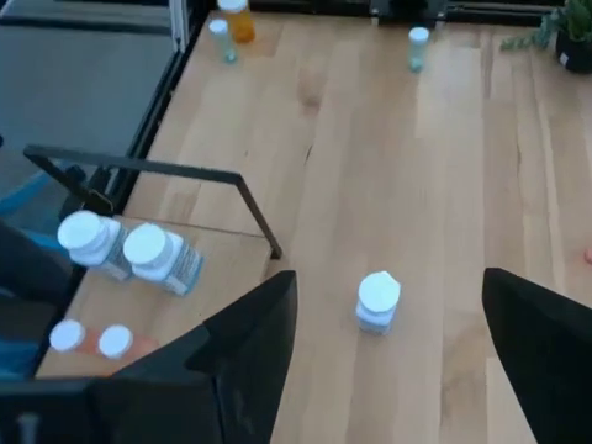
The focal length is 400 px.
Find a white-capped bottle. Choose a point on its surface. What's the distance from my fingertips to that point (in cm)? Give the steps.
Where the fingertips would meet: pixel (395, 288), depth ~ 10.9 cm
White-capped bottle: pixel (91, 234), depth ~ 37.4 cm
Forward = object depth - fingertip depth = 37.4 - 10.9 = 26.5 cm
Right of the fingertips ~ -25.9 cm
Down from the fingertips ~ -0.4 cm
Straight-line distance = sqrt(forward**2 + right**2 + down**2) = sqrt(26.5**2 + (-25.9)**2 + (-0.4)**2) = 37.1 cm
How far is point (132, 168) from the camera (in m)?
0.342
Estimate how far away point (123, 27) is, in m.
1.915
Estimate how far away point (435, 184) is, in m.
0.532
